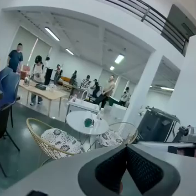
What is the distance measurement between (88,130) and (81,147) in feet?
0.606

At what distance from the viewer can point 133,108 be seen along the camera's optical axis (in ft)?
5.694

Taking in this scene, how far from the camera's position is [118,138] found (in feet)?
3.552

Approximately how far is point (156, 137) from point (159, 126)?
0.220 m

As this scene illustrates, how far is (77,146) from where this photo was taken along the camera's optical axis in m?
0.772

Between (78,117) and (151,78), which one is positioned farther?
(151,78)

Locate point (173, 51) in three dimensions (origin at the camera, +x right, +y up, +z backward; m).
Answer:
(1.802, 1.260, -1.395)

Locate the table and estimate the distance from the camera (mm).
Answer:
(86,122), 837 mm

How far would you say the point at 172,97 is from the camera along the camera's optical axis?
154.2 centimetres

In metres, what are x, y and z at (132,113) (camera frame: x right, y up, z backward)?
(0.752, -0.350, -1.757)

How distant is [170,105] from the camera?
1.558 meters

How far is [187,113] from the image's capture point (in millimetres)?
1019

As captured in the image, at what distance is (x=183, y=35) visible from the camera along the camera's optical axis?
1.365 m

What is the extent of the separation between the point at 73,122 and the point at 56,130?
0.209 m

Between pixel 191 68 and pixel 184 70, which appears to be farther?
pixel 184 70

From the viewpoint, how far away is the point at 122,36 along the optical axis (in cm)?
203.7

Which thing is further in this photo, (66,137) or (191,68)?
(191,68)

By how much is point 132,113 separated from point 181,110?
3.838ft
